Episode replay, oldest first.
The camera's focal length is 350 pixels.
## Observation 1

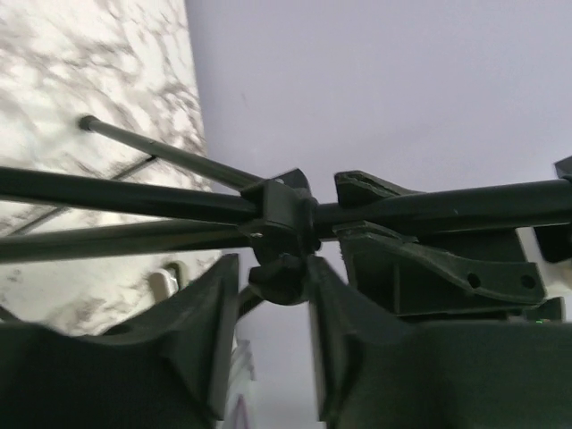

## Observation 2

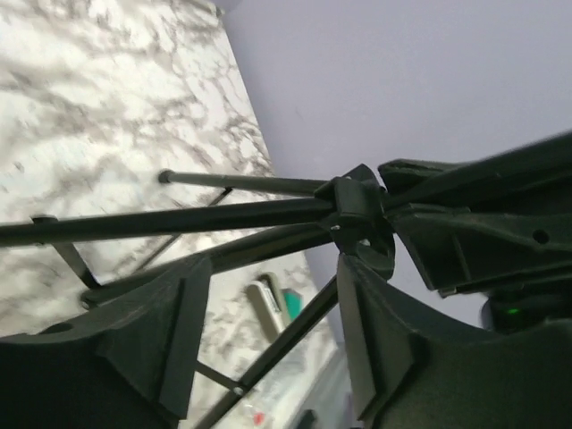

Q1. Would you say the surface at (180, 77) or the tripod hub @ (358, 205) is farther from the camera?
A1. The surface at (180, 77)

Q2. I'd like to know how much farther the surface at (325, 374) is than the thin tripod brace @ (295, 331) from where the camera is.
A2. 423 millimetres

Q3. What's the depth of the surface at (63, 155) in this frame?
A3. 343 millimetres

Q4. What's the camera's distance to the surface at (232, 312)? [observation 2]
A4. 488 millimetres

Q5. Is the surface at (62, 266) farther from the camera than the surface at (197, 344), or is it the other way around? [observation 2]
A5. The surface at (62, 266)

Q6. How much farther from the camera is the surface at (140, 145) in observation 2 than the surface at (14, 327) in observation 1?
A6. 396 millimetres

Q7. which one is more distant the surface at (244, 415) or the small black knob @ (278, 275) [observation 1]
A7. The surface at (244, 415)

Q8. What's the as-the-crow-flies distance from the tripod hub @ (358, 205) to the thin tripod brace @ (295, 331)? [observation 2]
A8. 105 millimetres

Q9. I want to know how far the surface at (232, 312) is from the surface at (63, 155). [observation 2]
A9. 281 millimetres

